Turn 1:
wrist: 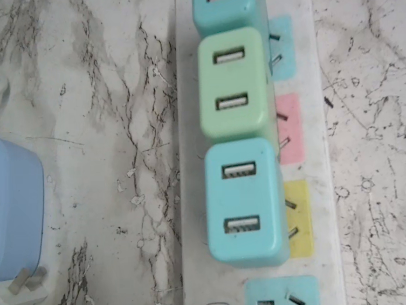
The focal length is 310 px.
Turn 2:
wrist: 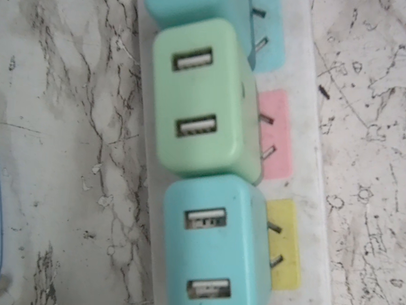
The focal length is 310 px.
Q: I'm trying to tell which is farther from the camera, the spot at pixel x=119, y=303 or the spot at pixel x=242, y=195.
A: spot at pixel x=119, y=303
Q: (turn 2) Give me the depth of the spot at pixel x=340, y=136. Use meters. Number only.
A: 0.143
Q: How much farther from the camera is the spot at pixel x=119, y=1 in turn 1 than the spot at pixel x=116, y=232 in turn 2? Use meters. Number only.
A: 0.081
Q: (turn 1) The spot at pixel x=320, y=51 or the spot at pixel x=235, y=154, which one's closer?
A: spot at pixel x=235, y=154
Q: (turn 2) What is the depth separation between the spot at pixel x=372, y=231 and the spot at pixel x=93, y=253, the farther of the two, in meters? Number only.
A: 0.043
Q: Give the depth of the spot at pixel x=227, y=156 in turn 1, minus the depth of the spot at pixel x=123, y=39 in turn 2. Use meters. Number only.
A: -0.077
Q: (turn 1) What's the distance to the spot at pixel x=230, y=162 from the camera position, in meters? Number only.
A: 0.110
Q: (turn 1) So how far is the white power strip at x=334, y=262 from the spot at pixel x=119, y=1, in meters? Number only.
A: 0.222
